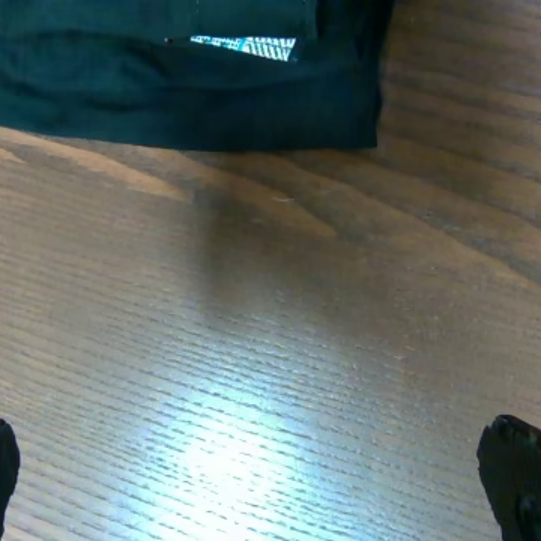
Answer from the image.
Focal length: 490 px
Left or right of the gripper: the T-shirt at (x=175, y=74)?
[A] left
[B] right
A
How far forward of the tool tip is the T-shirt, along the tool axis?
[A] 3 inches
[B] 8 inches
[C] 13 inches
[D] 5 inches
D
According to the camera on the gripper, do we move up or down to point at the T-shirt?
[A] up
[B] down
A
